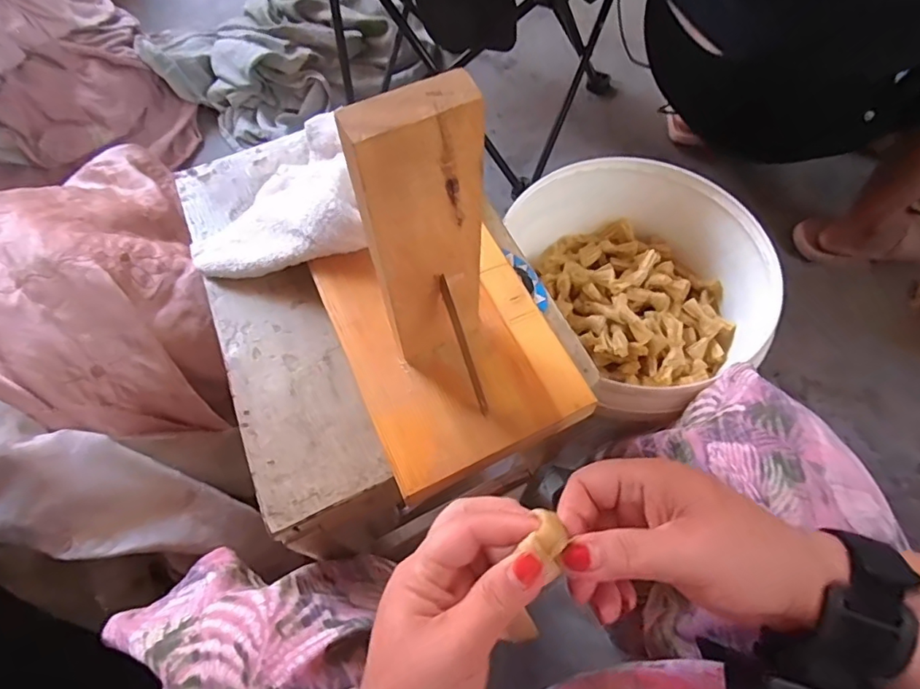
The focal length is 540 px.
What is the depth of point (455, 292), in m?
0.240
